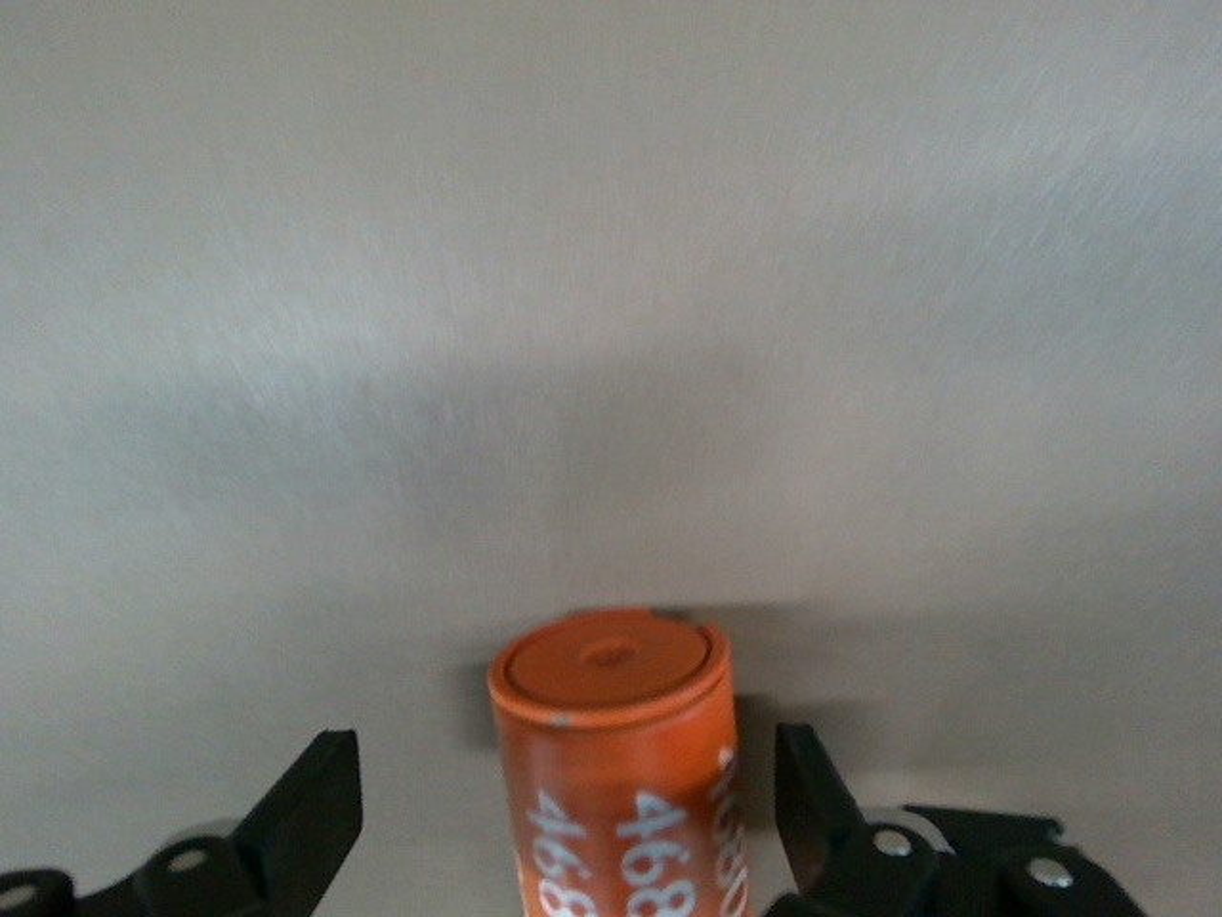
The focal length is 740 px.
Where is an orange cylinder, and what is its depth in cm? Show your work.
Pixel: (613, 702)
Endpoints: (504, 777), (736, 758)
Size in pixels = √((736 − 504)² + (777 − 758)²) = 233 px
True size ≈ 4.2 cm
Distance from the camera = focal length × true size ÷ size in pixels = 740 × 4.2 ÷ 233 = 13.3 cm
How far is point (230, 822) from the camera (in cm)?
17.1
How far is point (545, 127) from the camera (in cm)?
14.0
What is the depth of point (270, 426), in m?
0.16
